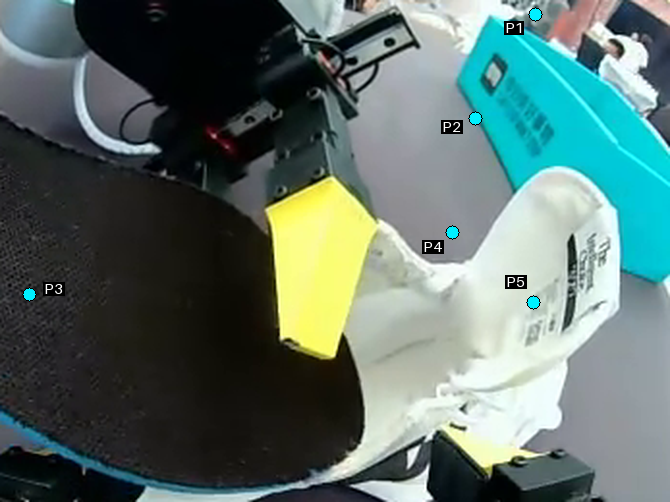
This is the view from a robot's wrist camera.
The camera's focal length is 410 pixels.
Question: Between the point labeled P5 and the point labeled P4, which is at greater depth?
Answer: the point labeled P4

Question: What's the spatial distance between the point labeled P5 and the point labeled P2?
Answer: approximately 48.1 centimetres

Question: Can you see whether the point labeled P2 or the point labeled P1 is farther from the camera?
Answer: the point labeled P1

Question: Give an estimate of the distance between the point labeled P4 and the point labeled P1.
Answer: approximately 450.8 centimetres

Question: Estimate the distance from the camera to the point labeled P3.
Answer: approximately 4.9 centimetres

